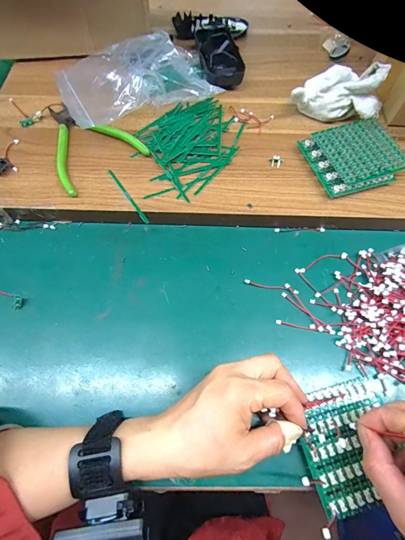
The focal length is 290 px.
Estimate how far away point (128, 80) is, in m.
0.347
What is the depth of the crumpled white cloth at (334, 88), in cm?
35.7
